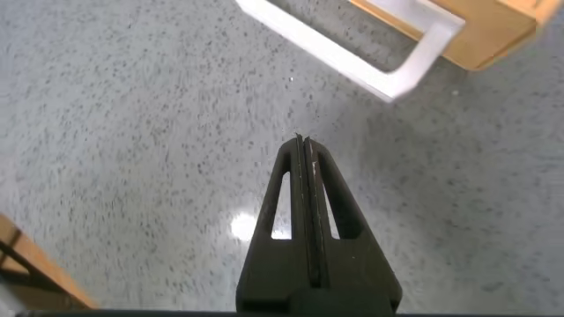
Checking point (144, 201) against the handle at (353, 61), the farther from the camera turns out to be point (144, 201).
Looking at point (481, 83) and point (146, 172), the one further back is point (146, 172).
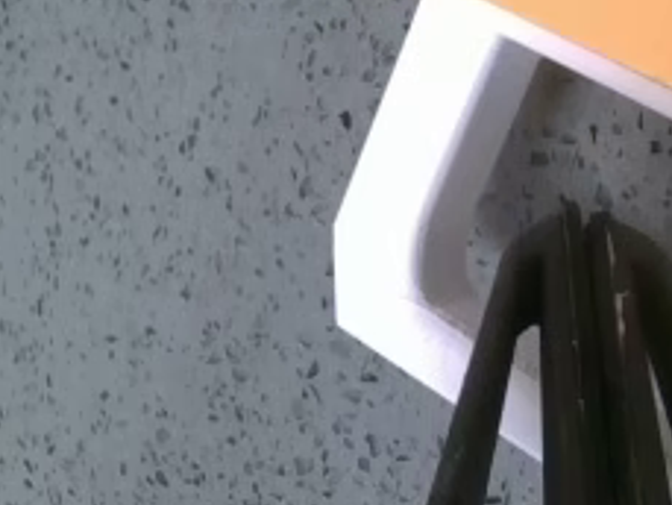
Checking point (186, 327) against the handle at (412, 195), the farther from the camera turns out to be point (186, 327).
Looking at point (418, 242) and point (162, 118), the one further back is point (162, 118).
